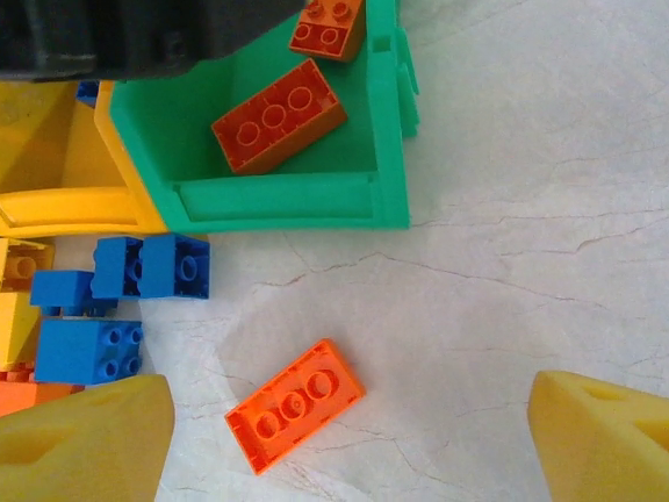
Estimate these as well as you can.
1. The loose orange brick — how wide is it in reality?
[A] 0.082 m
[B] 0.031 m
[C] 0.132 m
[D] 0.051 m
[B] 0.031 m
2. How far apart, point to point, are the yellow bin at 57,207 and the loose orange brick at 294,403?
[A] 0.083 m
[B] 0.162 m
[B] 0.162 m
3. ok so the yellow bin at 57,207 and the green bin at 288,207, which one is further away from the camera in this shot
[A] the green bin
[B] the yellow bin
[B] the yellow bin
4. What's the camera's distance to the loose orange brick?
[A] 0.025 m
[B] 0.051 m
[C] 0.105 m
[D] 0.216 m
[D] 0.216 m
